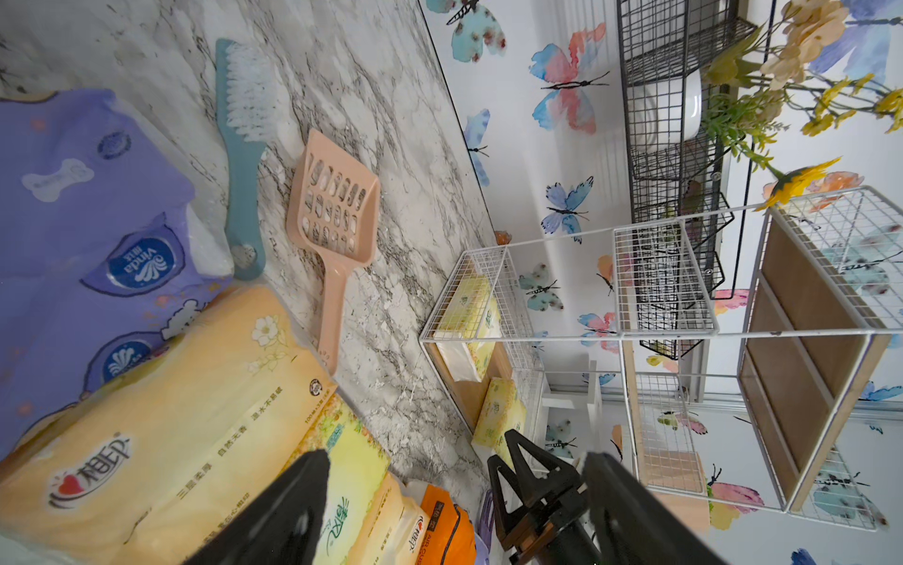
Operator: left/right + up/down from the tool axis to the blue brush
Robot: left 15.3 centimeters and up 9.4 centimeters
Operator: What's the along-axis gap between the gripper tips and the blue brush?
Robot: 20.0 centimeters
